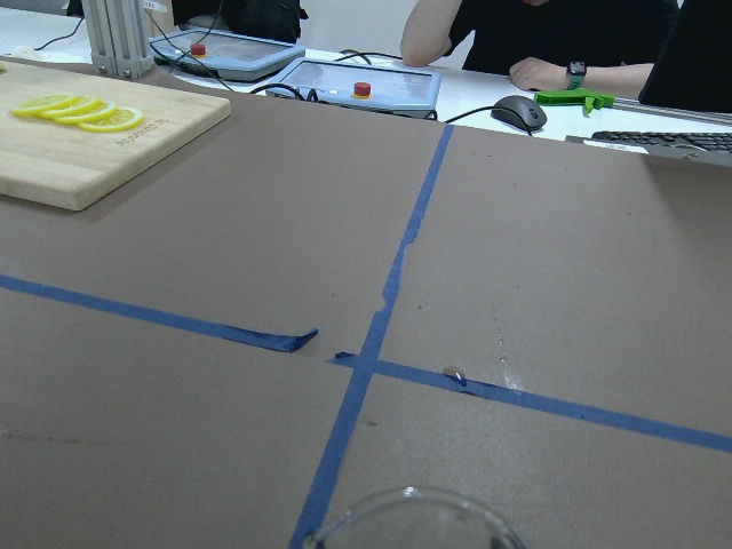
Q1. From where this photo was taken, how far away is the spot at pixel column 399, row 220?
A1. 41.8 centimeters

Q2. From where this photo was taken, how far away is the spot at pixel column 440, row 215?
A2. 42.8 centimeters

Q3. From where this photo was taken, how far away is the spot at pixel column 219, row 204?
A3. 41.5 centimeters

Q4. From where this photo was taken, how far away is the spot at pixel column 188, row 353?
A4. 28.1 centimeters

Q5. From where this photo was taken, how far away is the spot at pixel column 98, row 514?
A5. 20.7 centimeters

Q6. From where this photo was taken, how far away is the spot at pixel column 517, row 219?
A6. 43.3 centimeters

